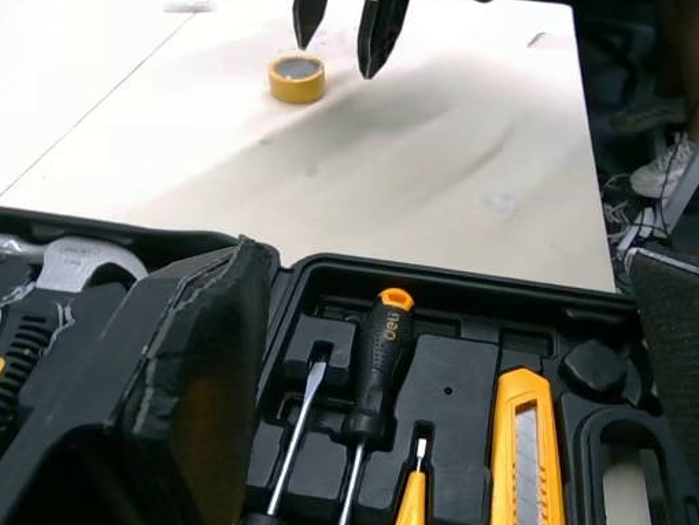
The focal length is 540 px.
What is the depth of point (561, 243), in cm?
35.0
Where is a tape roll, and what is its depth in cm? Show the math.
Location: (298, 82)
Endpoints: (269, 79), (324, 79)
Size in the image = 324 - 269 = 55 px
Real size: about 4.2 cm
Depth = focal length * real size / size in the image = 540 * 4.2 / 55 = 41.2 cm
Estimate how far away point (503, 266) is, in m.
0.333
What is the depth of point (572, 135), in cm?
42.4
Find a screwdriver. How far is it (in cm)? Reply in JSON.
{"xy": [385, 331], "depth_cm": 24.7}
